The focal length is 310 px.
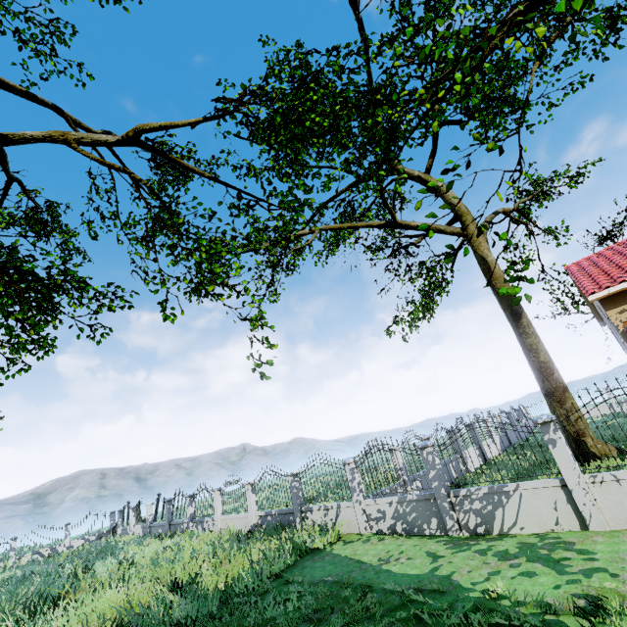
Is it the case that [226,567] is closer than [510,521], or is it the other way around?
[510,521]

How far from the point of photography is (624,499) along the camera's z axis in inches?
259

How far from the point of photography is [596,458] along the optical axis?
1273 centimetres

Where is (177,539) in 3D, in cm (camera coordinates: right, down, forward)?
(-741, 1232, 1711)

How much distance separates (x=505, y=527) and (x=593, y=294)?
12381 millimetres

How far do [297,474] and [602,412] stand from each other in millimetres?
30169

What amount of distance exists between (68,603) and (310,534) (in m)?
7.49

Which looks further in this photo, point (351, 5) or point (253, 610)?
point (351, 5)

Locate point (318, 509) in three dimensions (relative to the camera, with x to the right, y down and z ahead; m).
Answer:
(0.21, 7.58, 12.09)

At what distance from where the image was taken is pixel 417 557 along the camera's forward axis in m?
7.46

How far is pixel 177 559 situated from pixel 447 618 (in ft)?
37.8

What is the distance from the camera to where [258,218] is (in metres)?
11.4

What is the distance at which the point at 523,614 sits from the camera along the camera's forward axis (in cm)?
453

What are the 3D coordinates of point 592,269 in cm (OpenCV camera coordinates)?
(1498, -234, 1684)

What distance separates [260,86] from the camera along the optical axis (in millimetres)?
9484

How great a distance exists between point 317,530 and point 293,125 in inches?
589

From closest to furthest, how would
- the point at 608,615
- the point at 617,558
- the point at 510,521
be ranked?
the point at 608,615 < the point at 617,558 < the point at 510,521

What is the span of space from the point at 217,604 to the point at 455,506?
663 cm

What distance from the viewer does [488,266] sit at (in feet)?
53.3

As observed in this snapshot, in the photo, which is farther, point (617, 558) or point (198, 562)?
point (198, 562)

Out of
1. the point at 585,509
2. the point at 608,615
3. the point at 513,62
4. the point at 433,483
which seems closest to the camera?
the point at 608,615

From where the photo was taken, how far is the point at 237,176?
78.5ft

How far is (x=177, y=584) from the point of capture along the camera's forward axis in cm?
889
